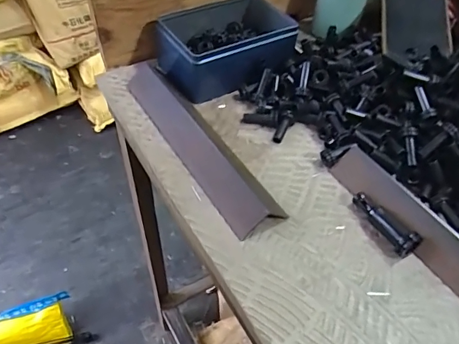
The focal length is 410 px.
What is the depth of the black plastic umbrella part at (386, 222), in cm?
35.5
